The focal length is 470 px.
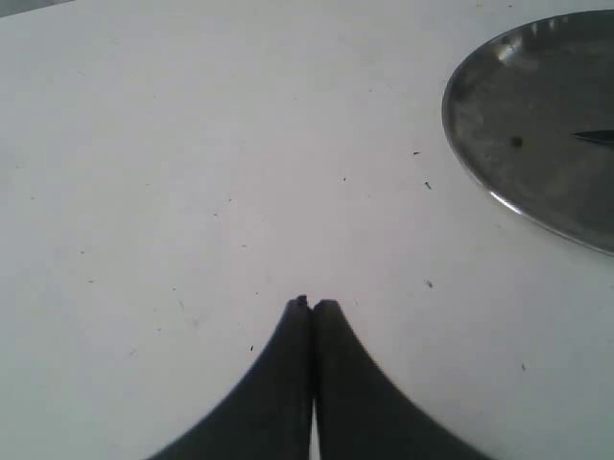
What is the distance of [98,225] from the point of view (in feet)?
1.04

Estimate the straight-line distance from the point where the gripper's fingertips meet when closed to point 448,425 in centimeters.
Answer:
11.5

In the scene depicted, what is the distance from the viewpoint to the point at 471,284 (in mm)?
246

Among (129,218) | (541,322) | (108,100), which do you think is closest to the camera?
(541,322)

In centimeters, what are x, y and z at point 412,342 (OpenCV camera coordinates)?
(5.1, 6.5, 22.8)

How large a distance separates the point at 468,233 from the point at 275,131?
0.550 ft

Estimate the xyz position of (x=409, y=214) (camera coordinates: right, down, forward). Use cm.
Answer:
(6.3, 0.4, 28.6)

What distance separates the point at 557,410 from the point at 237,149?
25.6 centimetres

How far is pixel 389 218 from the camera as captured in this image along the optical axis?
0.938ft

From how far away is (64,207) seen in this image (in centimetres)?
33.4

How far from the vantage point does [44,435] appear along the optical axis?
220 millimetres

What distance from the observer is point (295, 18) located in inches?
20.01

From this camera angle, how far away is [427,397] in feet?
0.69

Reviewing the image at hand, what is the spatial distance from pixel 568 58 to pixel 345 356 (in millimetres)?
353

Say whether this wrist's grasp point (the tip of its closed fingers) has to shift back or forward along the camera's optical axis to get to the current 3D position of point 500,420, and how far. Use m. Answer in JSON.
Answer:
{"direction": "forward", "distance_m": 0.079}

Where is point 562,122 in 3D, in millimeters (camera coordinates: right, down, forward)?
(169, -57, 314)

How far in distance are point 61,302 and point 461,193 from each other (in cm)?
24.6

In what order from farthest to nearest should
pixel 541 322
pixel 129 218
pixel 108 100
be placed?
pixel 108 100
pixel 129 218
pixel 541 322

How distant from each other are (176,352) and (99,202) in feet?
0.47

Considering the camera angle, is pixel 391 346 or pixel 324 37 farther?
pixel 324 37

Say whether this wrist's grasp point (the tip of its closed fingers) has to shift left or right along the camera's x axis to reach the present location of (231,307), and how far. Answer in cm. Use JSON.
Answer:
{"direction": "left", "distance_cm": 4.2}

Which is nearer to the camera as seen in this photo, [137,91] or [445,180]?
[445,180]

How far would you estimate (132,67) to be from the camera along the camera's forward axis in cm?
47.7

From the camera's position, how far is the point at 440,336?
0.747 ft

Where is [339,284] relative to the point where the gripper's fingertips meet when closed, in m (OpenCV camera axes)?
(0.017, 0.009, 0.137)

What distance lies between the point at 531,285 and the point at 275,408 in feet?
0.68

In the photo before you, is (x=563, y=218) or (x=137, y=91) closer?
(x=563, y=218)
